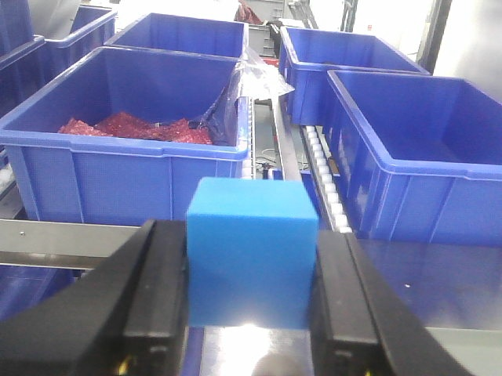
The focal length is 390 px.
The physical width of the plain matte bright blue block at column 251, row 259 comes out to 3.3 centimeters.
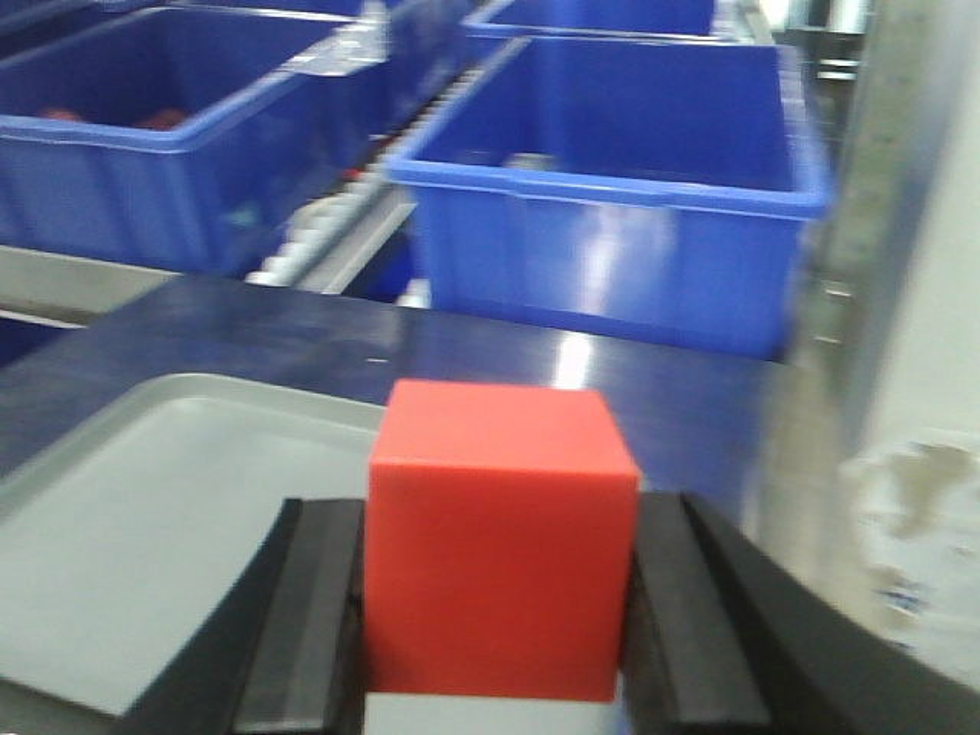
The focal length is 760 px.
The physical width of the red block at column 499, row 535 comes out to 3.4 centimeters.
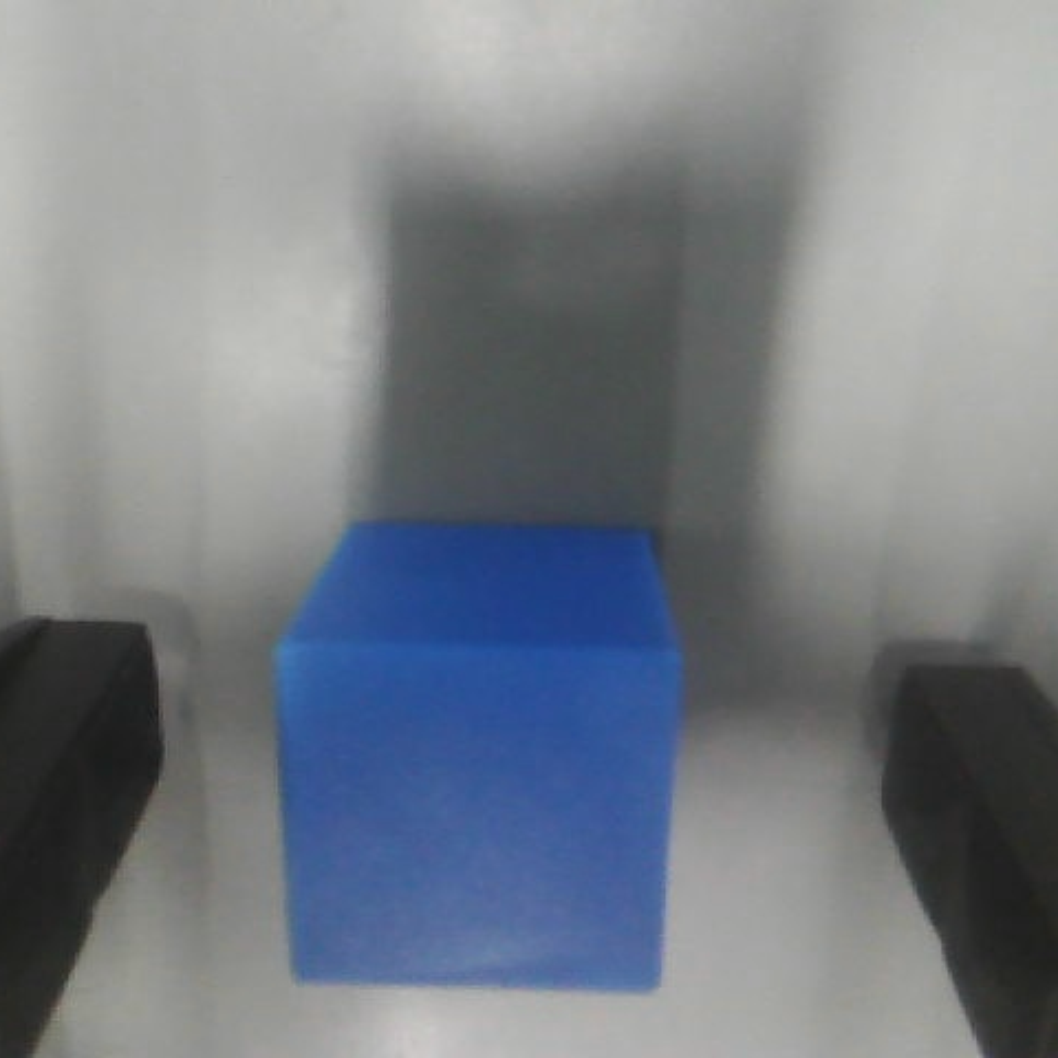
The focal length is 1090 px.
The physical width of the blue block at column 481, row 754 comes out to 3.4 centimeters.
